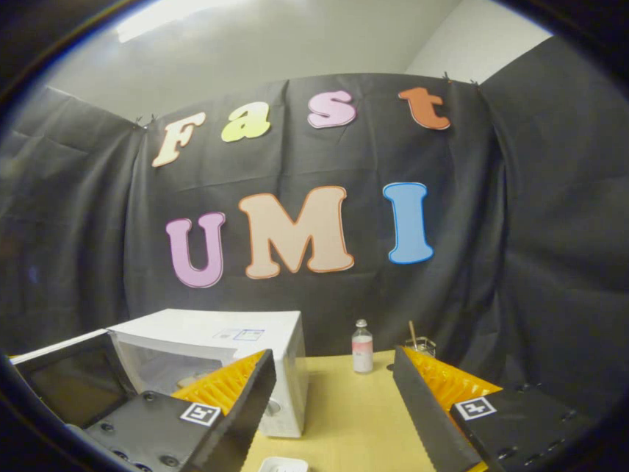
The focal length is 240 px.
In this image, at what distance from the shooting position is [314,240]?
74.6 cm

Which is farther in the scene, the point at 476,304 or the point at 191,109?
the point at 191,109

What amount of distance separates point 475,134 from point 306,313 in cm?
102.4

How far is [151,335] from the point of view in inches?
13.75

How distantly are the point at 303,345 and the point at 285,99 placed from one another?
3.417 ft

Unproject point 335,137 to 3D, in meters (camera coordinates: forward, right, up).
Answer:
(0.792, 0.070, 0.413)

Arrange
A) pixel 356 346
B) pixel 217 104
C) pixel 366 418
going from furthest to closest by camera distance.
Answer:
1. pixel 217 104
2. pixel 356 346
3. pixel 366 418

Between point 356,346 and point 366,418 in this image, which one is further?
point 356,346

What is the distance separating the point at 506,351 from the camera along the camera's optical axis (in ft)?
1.964

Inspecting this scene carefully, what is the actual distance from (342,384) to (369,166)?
0.778 metres

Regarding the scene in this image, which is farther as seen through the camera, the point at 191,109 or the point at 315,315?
the point at 191,109

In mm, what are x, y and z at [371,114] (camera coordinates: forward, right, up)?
(788, 210, 546)

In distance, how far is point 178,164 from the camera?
0.888 meters

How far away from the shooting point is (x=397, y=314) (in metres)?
0.710

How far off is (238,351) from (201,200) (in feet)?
2.341

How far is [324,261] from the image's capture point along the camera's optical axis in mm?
738

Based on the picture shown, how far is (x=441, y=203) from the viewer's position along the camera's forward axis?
722mm

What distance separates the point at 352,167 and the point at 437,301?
594 millimetres

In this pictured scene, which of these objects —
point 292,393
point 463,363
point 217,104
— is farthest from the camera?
point 217,104

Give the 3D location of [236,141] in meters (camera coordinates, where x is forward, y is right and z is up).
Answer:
(0.854, -0.323, 0.441)

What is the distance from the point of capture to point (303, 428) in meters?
0.308

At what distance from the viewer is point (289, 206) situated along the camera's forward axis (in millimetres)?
771

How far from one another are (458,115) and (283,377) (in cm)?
115.0
